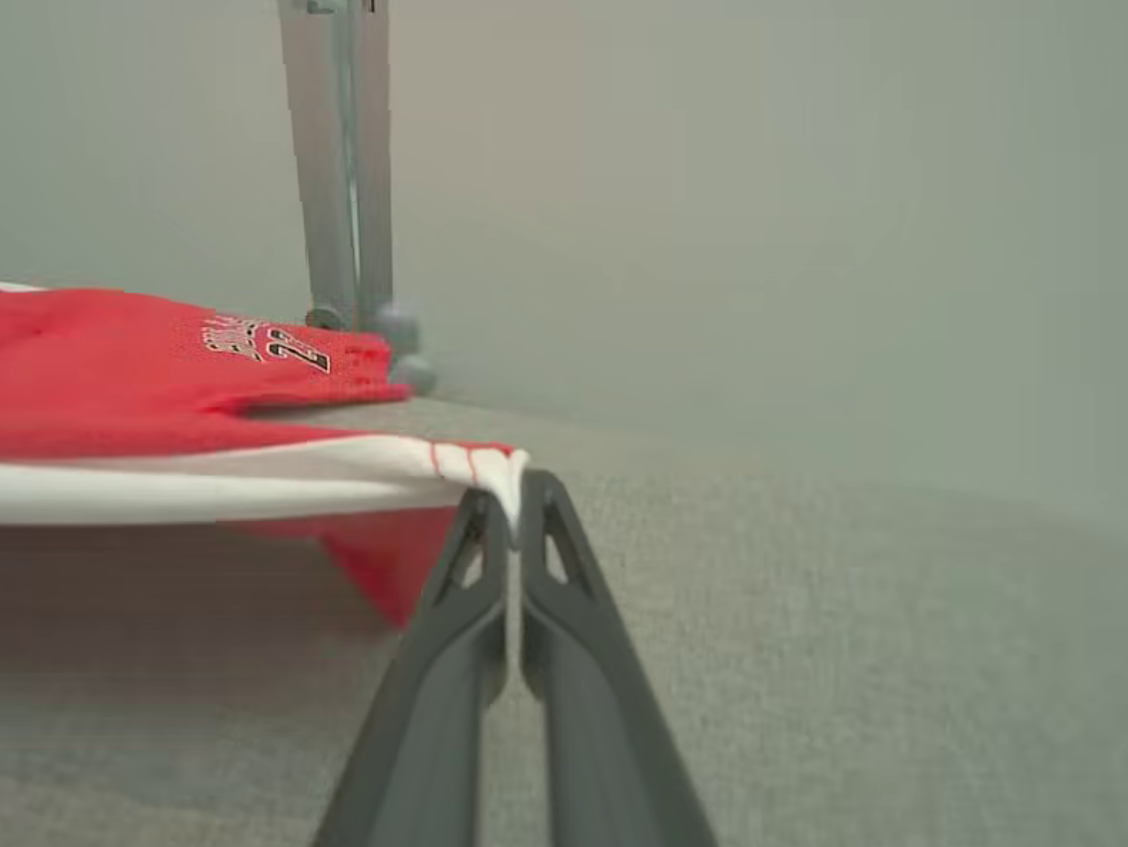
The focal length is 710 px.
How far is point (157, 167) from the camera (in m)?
0.567
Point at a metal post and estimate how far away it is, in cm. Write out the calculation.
Position in the image: (341, 142)
Edge pixels: (295, 166), (391, 156)
Size in pixels = √((391 − 295)² + (166 − 156)²) = 97 px
True size ≈ 7.7 cm
Distance = focal length × true size / size in pixels = 710 × 7.7 / 97 = 56.4 cm
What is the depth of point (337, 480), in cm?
11.5
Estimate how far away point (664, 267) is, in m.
0.556
